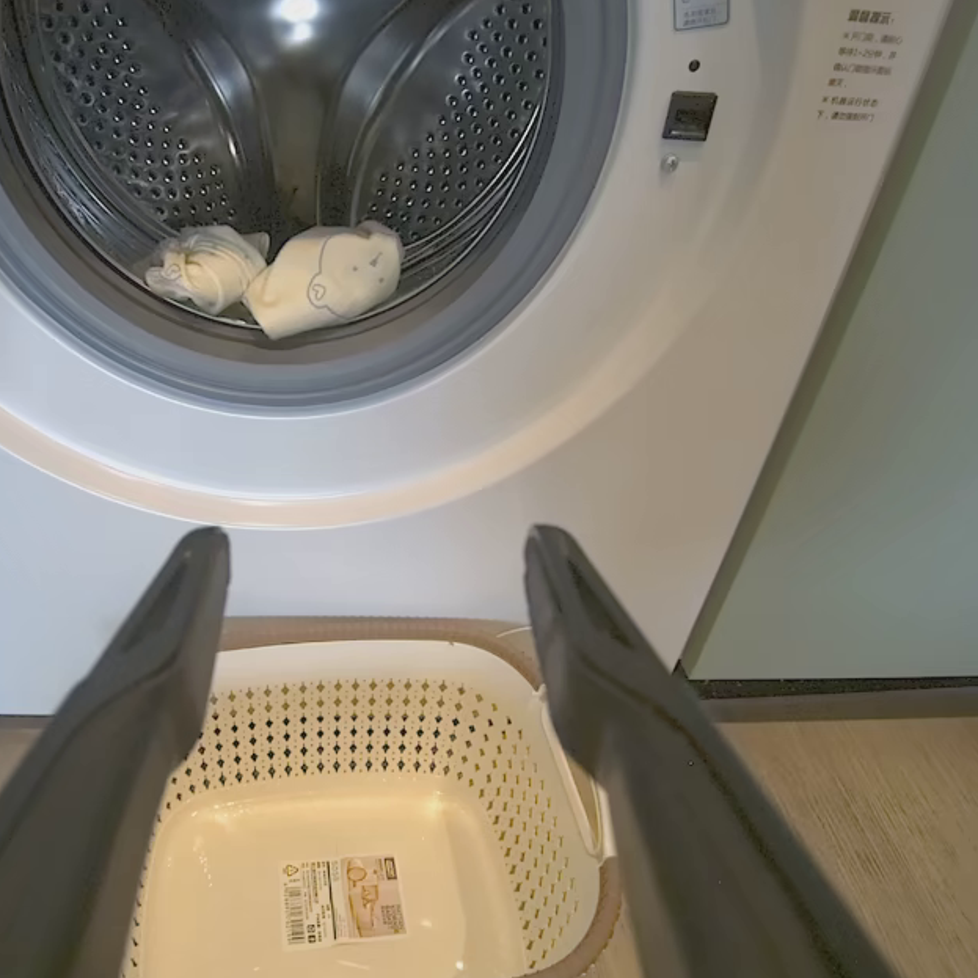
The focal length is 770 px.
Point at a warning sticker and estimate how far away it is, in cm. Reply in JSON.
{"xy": [343, 894], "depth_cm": 52.6}
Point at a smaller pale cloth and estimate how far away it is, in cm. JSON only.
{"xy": [328, 277], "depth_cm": 48.0}
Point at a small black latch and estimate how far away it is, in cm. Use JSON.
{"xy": [691, 104], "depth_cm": 35.7}
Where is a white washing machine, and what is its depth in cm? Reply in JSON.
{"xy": [677, 30], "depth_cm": 33.7}
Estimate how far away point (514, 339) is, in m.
0.43
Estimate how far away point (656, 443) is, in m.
0.45
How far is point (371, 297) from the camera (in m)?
0.49
